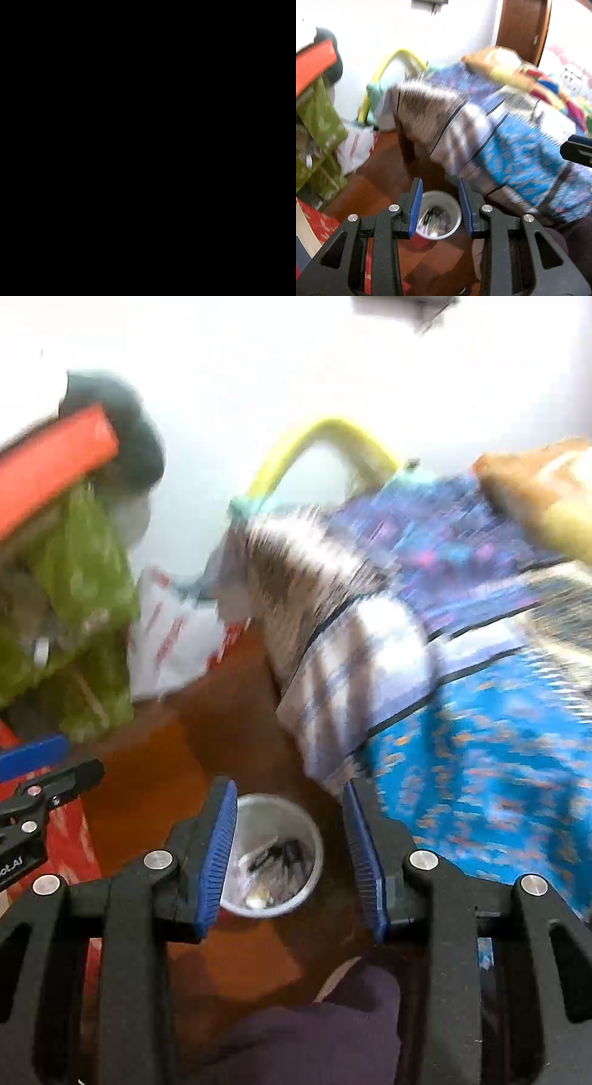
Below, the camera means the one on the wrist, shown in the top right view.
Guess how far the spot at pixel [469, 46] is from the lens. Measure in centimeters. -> 168.7 centimeters or so.
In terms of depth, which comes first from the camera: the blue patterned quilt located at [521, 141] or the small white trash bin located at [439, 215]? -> I'd say the blue patterned quilt.
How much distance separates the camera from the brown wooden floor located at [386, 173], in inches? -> It's about 29.6 inches away.
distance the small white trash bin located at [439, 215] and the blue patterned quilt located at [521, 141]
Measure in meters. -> About 0.479 meters.
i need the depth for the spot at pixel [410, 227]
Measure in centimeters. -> Maybe 6.9 centimeters.
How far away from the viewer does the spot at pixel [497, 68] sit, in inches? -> Somewhere near 24.9 inches.
